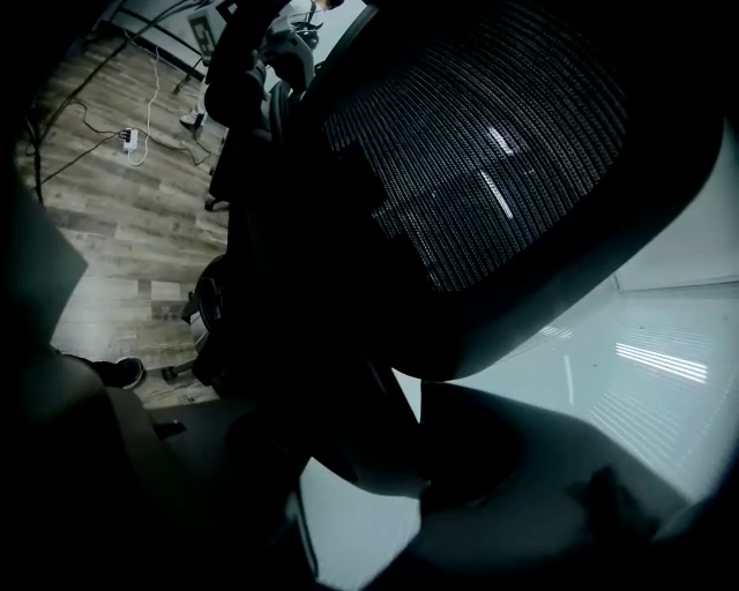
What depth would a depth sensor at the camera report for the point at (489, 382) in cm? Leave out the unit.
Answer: 73.4
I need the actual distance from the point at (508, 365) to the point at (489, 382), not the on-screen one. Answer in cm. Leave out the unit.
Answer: 18.3
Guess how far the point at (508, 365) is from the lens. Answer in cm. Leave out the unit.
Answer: 78.8
